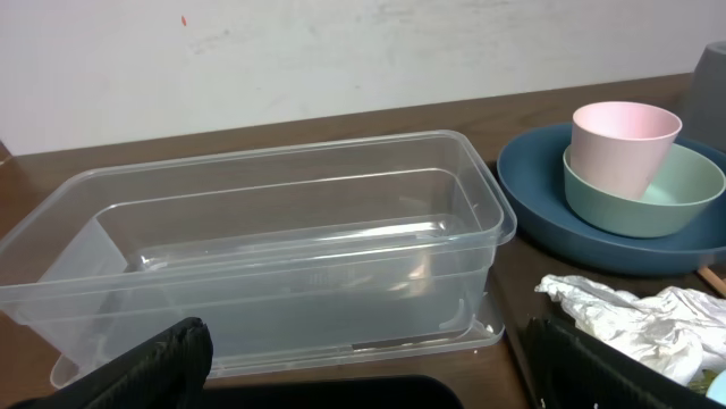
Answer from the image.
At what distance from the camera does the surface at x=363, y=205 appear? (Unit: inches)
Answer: ~14.3 in
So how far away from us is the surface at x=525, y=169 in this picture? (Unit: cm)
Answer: ~38.1 cm
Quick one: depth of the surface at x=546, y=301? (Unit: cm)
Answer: ~28.0 cm
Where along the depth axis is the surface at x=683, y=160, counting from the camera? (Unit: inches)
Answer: ~12.9 in
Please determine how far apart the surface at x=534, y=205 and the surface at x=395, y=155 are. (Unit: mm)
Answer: ~148 mm
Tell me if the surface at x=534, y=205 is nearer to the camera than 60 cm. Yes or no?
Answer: Yes
